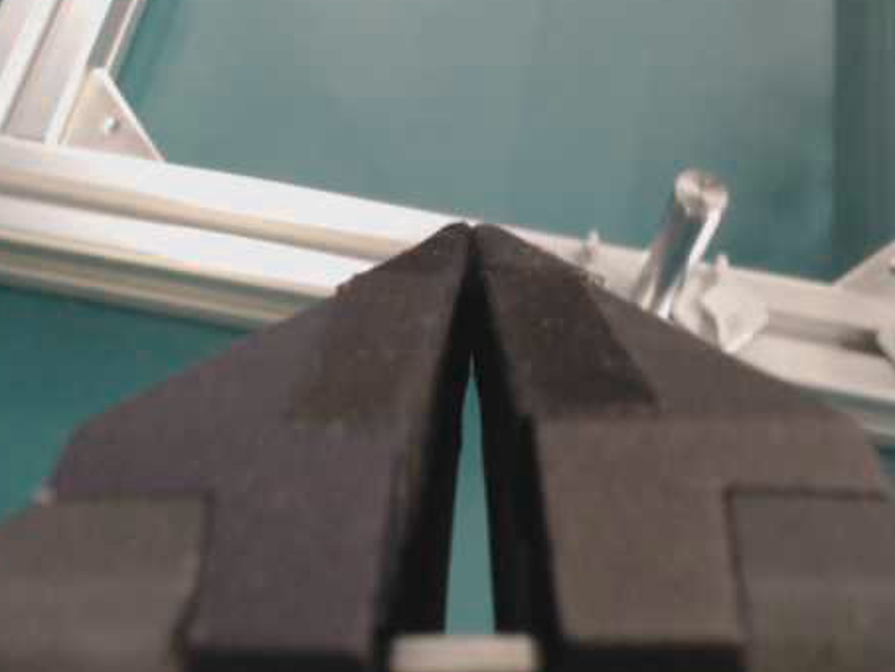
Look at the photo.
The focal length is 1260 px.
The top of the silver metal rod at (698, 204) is 8.0 cm above the table.
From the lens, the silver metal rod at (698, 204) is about 28.0 cm away.
